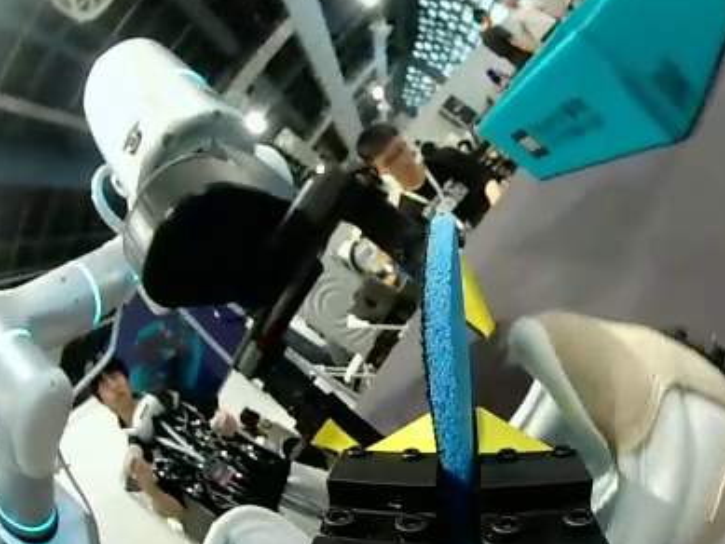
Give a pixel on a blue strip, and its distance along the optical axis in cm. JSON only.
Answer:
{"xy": [446, 349], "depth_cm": 8.8}

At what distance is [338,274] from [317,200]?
299.1cm

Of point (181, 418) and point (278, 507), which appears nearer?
point (278, 507)

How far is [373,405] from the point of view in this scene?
29.55 inches

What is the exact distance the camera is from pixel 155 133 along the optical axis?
20.9 centimetres

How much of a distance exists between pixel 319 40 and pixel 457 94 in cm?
288.7

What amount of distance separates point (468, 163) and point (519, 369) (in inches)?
58.37

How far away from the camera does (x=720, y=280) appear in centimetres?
15.1

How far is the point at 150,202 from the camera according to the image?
0.15 m

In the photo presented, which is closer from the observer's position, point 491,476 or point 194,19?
point 491,476

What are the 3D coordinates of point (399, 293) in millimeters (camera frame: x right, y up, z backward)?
(254, -146, -2684)

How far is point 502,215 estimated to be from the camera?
2.279ft

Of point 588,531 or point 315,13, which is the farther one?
point 315,13

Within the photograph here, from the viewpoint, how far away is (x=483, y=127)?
1.853 ft

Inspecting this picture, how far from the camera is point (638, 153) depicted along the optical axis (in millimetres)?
322

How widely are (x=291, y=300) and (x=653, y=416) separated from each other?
0.597 ft

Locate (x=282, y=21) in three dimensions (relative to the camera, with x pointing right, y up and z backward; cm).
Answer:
(-172.6, 441.5, -598.6)

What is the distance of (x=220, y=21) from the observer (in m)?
5.05
